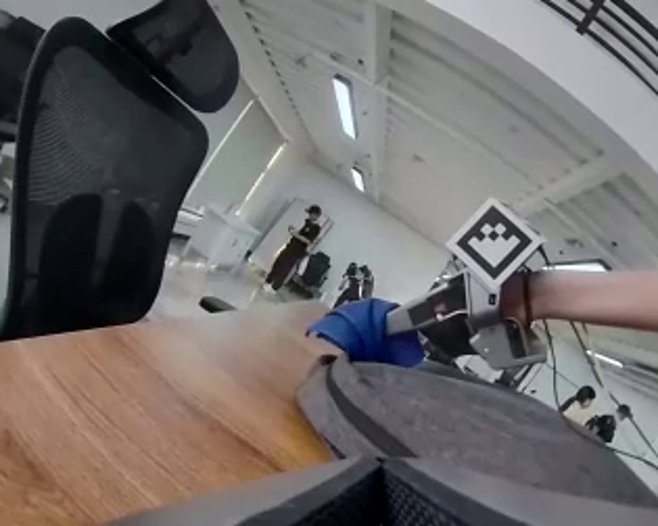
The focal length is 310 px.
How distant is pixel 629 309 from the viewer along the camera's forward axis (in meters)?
0.232

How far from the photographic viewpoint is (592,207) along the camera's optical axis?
2.249 meters

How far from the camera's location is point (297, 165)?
5198 millimetres

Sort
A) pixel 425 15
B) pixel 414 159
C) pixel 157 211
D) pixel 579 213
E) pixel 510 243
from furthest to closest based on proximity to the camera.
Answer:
pixel 414 159, pixel 579 213, pixel 425 15, pixel 157 211, pixel 510 243

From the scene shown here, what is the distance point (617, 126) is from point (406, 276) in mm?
3617

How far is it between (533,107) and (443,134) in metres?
1.227

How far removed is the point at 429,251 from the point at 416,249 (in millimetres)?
197

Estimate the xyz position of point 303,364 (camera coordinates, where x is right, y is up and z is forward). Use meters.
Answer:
(-0.039, -0.148, 0.451)

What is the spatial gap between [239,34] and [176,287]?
3065 mm

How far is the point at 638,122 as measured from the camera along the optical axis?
1.267 m

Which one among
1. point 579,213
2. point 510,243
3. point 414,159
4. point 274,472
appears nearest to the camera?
point 274,472

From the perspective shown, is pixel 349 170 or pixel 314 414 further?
pixel 349 170

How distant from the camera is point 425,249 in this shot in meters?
4.703

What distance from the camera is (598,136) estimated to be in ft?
4.621

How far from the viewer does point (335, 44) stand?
9.406 feet

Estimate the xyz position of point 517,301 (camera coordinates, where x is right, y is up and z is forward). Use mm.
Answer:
(186, -36, 277)

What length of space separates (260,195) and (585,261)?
472.0 centimetres

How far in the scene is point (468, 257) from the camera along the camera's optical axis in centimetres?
27.6

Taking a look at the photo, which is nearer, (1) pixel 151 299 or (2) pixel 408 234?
(1) pixel 151 299

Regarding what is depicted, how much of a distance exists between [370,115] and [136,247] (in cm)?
351.7

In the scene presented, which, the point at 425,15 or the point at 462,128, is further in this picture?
the point at 462,128

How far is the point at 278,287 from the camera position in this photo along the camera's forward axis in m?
4.891

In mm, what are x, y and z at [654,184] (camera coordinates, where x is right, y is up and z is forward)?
(1900, 542, 1296)
